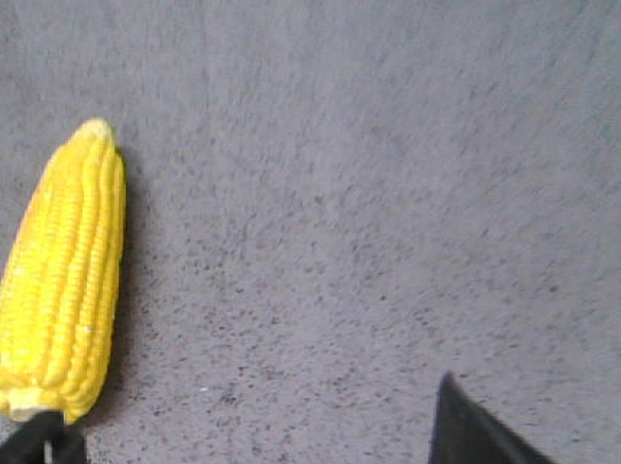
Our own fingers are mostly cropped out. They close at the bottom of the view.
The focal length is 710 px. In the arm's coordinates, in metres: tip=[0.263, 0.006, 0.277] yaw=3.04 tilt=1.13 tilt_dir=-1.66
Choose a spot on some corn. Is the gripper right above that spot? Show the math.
Corn: at (44, 357)
Going straight down, the gripper lands: below the image
Gap right in the image: about -0.084 m
Gap up in the image: about 0.107 m
Image right, in the arm's axes = (cos(yaw), sin(yaw)) = (cos(3.04), sin(3.04)) = (-0.995, 0.101)
Image up, in the arm's axes = (-sin(yaw), cos(yaw)) = (-0.101, -0.995)
Move = gap right * image right + gap up * image up = -0.084 * (-0.995, 0.101) + 0.107 * (-0.101, -0.995) = (0.073, -0.115) m
Target = tip + move = (0.263, 0.006) + (0.073, -0.115) = (0.336, -0.109) m
Distance to move = sqrt(0.073^2 + (-0.115)^2) = 0.136 m
Lined up (within 0.02 m)? 0.136 >= 0.02, so no
